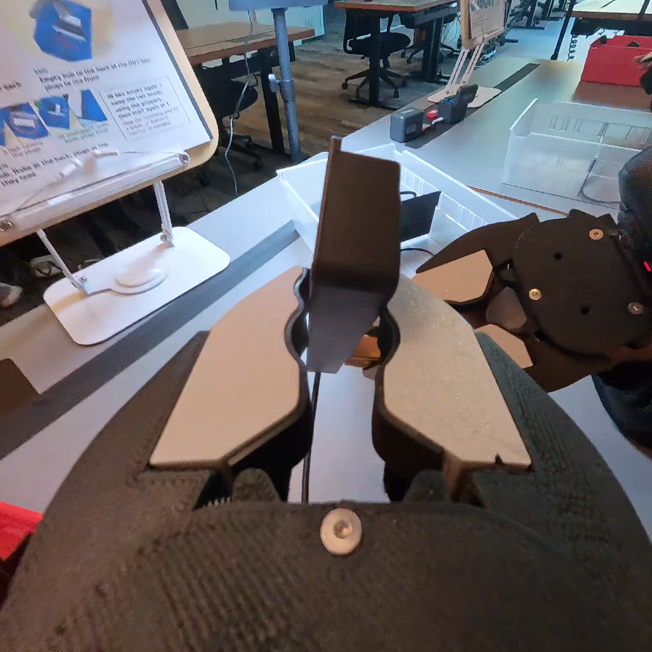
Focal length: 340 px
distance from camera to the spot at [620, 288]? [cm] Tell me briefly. Its depth is about 15.8 cm.
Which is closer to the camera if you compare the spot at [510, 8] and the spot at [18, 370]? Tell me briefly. The spot at [18, 370] is the nearer one.
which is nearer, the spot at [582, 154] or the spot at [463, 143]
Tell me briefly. The spot at [582, 154].
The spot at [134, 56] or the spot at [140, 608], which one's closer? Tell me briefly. The spot at [140, 608], by the look of it.
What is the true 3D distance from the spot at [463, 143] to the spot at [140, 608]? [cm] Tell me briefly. Estimated: 93.4 cm.
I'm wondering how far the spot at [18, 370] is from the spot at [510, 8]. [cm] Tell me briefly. They're about 649.5 cm apart.
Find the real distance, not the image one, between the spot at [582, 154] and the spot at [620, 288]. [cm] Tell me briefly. Approximately 53.9 cm.
